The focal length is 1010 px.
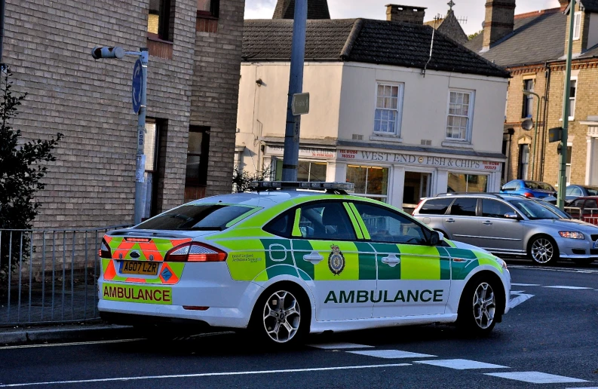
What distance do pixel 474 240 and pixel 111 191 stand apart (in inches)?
400

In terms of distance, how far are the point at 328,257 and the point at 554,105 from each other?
43785 mm

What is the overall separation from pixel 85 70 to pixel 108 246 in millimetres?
7165

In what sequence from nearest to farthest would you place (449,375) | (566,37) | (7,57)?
(449,375), (7,57), (566,37)

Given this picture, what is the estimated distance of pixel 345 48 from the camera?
34.8m

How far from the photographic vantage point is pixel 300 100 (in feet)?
49.6

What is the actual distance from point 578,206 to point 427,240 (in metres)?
27.6

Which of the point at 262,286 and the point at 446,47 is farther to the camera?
the point at 446,47

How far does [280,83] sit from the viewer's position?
3603 centimetres

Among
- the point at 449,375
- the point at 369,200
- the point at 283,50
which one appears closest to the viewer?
the point at 449,375

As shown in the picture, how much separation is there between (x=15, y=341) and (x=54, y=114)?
653cm

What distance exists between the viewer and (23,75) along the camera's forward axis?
14898 millimetres

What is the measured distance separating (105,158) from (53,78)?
71.7 inches

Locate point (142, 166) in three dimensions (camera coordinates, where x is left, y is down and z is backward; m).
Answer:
(1.85, -0.33, -11.88)

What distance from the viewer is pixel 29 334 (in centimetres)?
977

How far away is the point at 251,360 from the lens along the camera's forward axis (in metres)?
9.04

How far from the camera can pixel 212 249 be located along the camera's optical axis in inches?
357

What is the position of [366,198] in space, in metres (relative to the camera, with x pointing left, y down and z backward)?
(-0.73, 0.04, -10.80)

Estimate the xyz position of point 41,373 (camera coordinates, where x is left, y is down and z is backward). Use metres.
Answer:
(2.07, 1.44, -8.09)

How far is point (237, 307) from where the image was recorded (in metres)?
9.13

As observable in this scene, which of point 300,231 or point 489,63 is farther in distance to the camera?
point 489,63

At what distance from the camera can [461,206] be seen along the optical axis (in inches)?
961

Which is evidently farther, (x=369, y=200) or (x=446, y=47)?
(x=446, y=47)
